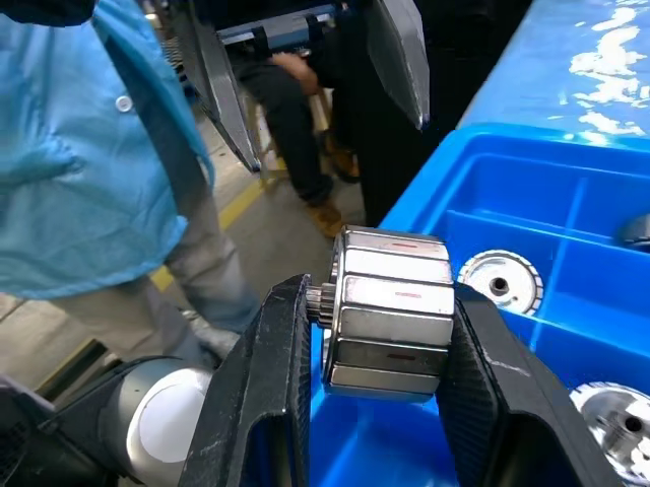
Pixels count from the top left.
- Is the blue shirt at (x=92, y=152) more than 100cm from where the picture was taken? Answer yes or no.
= no
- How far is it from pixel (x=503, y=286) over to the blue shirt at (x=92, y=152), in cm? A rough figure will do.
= 49
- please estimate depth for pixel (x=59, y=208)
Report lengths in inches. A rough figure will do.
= 20
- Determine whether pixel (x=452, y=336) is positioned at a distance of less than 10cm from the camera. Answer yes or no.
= yes
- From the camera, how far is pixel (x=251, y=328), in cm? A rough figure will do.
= 8
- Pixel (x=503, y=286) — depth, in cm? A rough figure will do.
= 19
